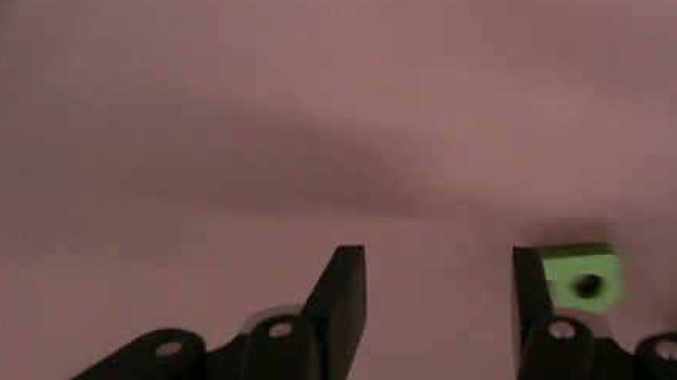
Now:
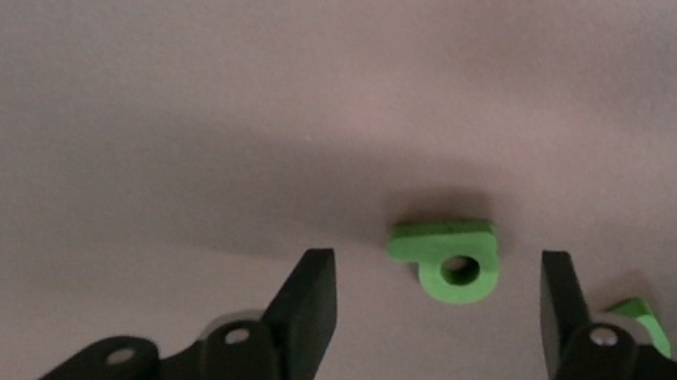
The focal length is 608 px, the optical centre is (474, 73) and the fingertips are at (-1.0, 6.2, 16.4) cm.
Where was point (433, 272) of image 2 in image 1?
[562, 288]
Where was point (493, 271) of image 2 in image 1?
[614, 286]
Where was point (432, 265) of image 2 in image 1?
[562, 282]
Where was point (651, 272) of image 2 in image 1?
out of view
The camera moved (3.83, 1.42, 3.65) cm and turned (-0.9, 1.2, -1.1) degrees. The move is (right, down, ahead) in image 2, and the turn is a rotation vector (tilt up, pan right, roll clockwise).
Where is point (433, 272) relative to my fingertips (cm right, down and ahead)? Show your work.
Same point in image 1: (562, 288)
Lens distortion: small
Without the rotation = (562, 288) rotated by (0.9, -1.2, 1.1) degrees = (545, 278)
Shift in x = 545 − 433 = 112 px
Pixels from centre = 545 − 474 = 71 px
Depth = (focal length × move right − pixels from centre × move ahead) ÷ shift = (608 × 3.83 − 71 × 3.65) ÷ 112 = (2328.64 − 259.15) ÷ 112 = 2069.49 ÷ 112 = 18.5 cm
Right of the camera = (x − centre x) × depth ÷ focal length = (433 − 474) × 18.5 ÷ 608 = -1.2 cm
Down from the camera = (y − centre y) × depth ÷ focal length = (272 − 73) × 18.5 ÷ 608 = 6.1 cm
From the fingertips = (right, down, depth) − fingertips = (-1.2, 6.1, 18.5) − (-1.0, 6.2, 16.4) = (-0.2, -0.1, 2.1) cm
Between the fingers? no
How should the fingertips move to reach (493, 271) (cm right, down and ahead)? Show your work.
Same point in image 1: (614, 286)
Lens distortion: small
Without the rotation = (614, 286) rotated by (0.9, -1.2, 1.1) degrees = (596, 277)
Shift in x = 596 − 493 = 103 px
Pixels from centre = 596 − 474 = 122 px
Depth = (focal length × move right − pixels from centre × move ahead) ÷ shift = (608 × 3.83 − 122 × 3.65) ÷ 103 = (2328.64 − 445.3) ÷ 103 = 1883.34 ÷ 103 = 18.3 cm
Right of the camera = (x − centre x) × depth ÷ focal length = (493 − 474) × 18.3 ÷ 608 = 0.6 cm
Down from the camera = (y − centre y) × depth ÷ focal length = (271 − 73) × 18.3 ÷ 608 = 6.0 cm
From the fingertips = (right, down, depth) − fingertips = (0.6, 6.0, 18.3) − (-1.0, 6.2, 16.4) = (1.6, -0.2, 1.9) cm
Between the fingers? no
